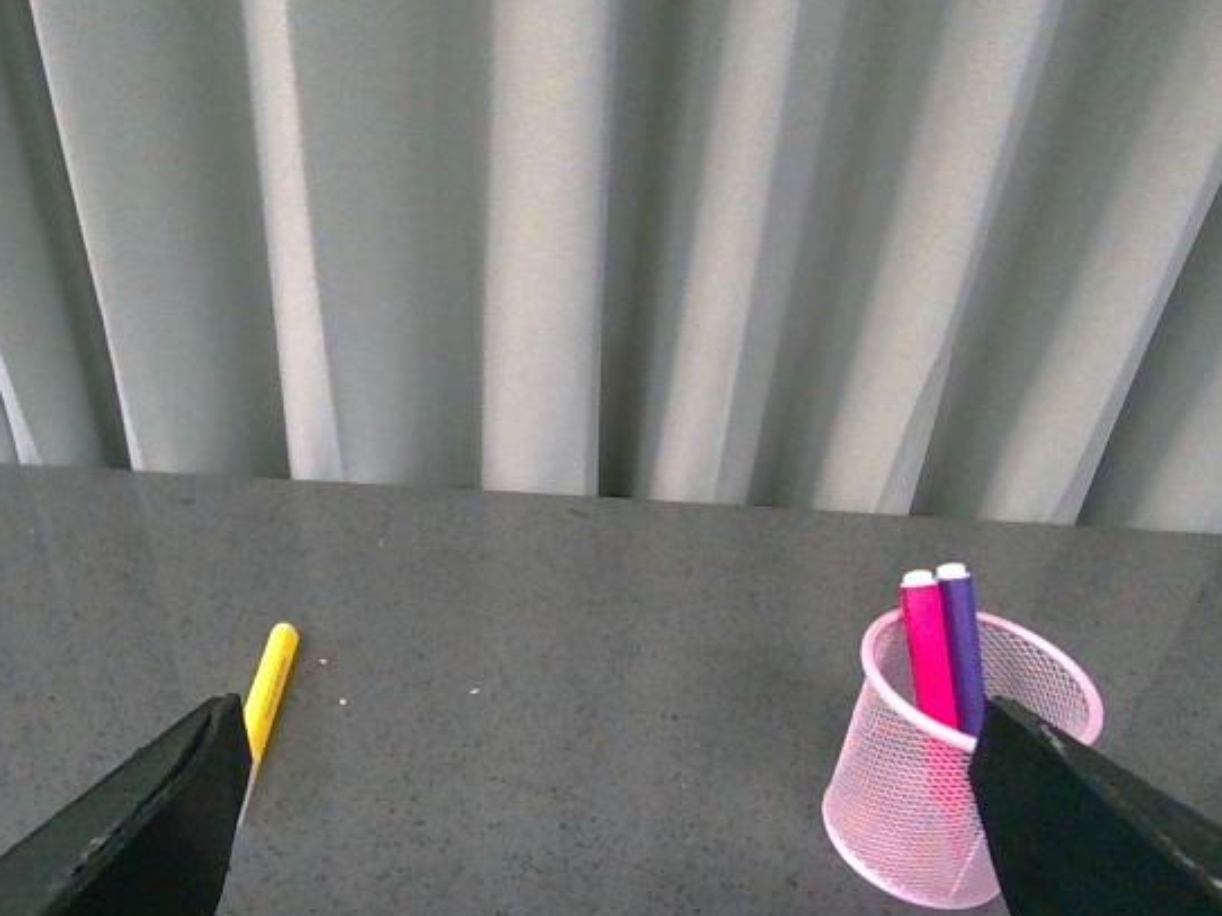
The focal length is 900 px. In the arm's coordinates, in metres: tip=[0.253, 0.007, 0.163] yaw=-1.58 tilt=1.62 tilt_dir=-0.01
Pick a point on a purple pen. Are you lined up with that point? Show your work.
Purple pen: at (957, 588)
Spot straight below the gripper: below the image
Error right in the image ≈ 0.168 m
Error up in the image ≈ 0.227 m
Image right, in the arm's axes = (cos(yaw), sin(yaw)) = (cos(-1.58), sin(-1.58)) = (-0.009, -1.000)
Image up, in the arm's axes = (-sin(yaw), cos(yaw)) = (1.000, -0.009)
Move = error right × image right + error up × image up = 0.168 × (-0.009, -1.000) + 0.227 × (1.000, -0.009) = (0.225, -0.170) m
New position = tip + move = (0.253, 0.007) + (0.225, -0.170) = (0.478, -0.163) m
Length of the move = √(0.225² + (-0.170)²) = 0.282 m
Lined up (within 0.02 m)? 0.282 ≥ 0.02, so no
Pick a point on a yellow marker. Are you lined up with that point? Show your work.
Yellow marker: at (262, 705)
Spot straight below the gripper: below the image
Error right in the image ≈ -0.131 m
Error up in the image ≈ 0.280 m
Image right, in the arm's axes = (cos(yaw), sin(yaw)) = (cos(-1.58), sin(-1.58)) = (-0.009, -1.000)
Image up, in the arm's axes = (-sin(yaw), cos(yaw)) = (1.000, -0.009)
Move = error right × image right + error up × image up = -0.131 × (-0.009, -1.000) + 0.280 × (1.000, -0.009) = (0.281, 0.128) m
New position = tip + move = (0.253, 0.007) + (0.281, 0.128) = (0.534, 0.135) m
Length of the move = √(0.281² + 0.128²) = 0.309 m
Lined up (within 0.02 m)? 0.309 ≥ 0.02, so no
